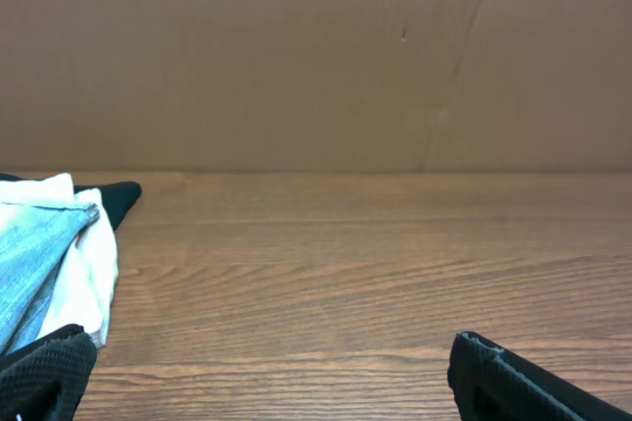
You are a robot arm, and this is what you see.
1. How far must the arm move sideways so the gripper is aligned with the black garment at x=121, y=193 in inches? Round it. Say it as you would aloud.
Left by eight inches.
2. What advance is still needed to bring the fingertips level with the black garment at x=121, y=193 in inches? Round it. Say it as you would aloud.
Fifteen inches.
